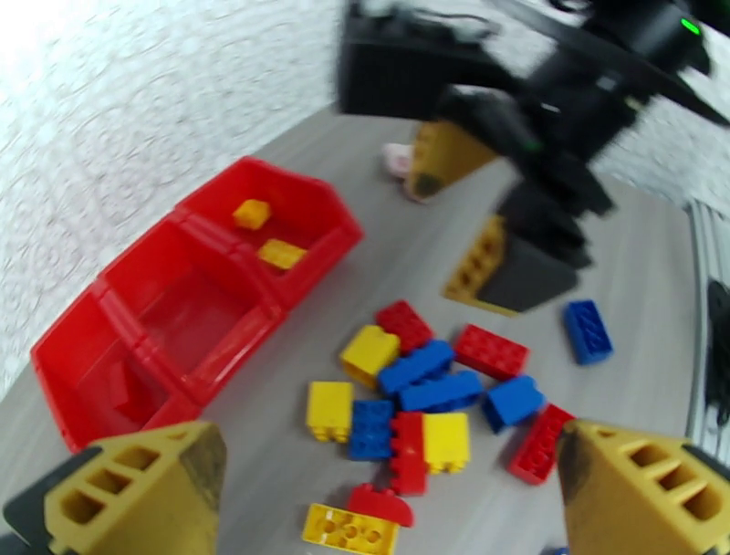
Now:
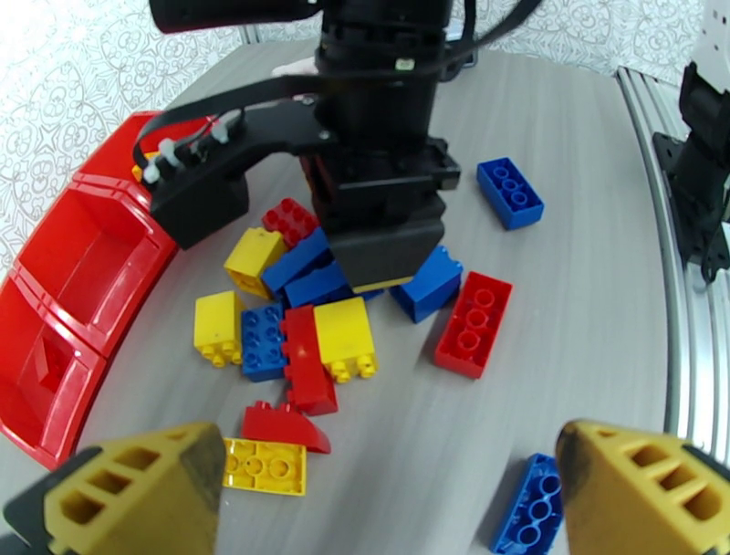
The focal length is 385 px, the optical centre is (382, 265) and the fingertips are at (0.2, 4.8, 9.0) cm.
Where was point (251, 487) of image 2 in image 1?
[342, 547]
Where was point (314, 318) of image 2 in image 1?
[422, 423]
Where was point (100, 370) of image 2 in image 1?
[193, 416]
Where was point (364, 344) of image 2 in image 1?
[462, 453]
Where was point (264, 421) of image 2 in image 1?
[367, 500]
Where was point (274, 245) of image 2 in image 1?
[391, 347]
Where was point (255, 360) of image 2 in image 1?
[364, 448]
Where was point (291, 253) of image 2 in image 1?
[407, 359]
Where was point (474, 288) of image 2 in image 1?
[549, 417]
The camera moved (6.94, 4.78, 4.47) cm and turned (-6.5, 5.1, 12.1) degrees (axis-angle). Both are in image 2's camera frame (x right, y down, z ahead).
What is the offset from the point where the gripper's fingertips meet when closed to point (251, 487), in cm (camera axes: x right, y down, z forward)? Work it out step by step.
Same point in image 1: (342, 547)
Lens distortion: too large to triangulate
Estimated depth ~ 18.6 cm
Right of the camera ~ -7.8 cm
Down from the camera ~ 13.1 cm
Offset = (right, down, depth) - fingertips = (-7.8, 13.1, 18.6) - (0.2, 4.8, 9.0) = (-8.0, 8.3, 9.6) cm
If I closed now, would that point be between the fingertips? no
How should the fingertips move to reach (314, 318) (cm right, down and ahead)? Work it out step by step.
Same point in image 1: (422, 423)
Lens distortion: too large to triangulate
Estimated depth ~ 23.4 cm
Right of the camera = (x - centre x) * depth / focal length = (314 - 382) * 23.4 / 385 = -4.1 cm
Down from the camera = (y - centre y) * depth / focal length = (318 - 265) * 23.4 / 385 = 3.2 cm
Offset = (right, down, depth) - fingertips = (-4.1, 3.2, 23.4) - (0.2, 4.8, 9.0) = (-4.3, -1.6, 14.4) cm
If I closed now, would that point be between the fingertips? no
